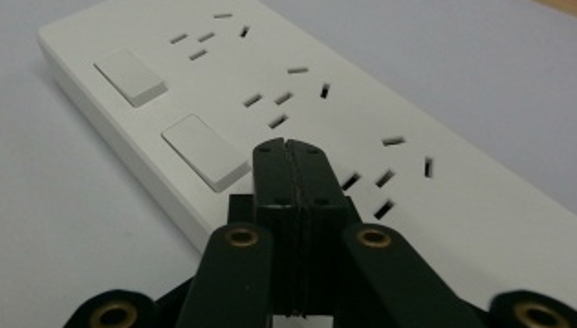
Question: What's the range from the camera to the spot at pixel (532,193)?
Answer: 13.0 cm

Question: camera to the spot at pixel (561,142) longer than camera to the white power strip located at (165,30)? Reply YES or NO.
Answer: YES

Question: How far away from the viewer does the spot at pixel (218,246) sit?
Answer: 6.9 cm

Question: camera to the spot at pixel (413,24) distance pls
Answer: 21.7 cm

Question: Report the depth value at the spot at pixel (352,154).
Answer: 13.0 cm

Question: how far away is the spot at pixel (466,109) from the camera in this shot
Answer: 18.5 cm

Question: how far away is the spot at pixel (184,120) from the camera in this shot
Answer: 12.9 cm

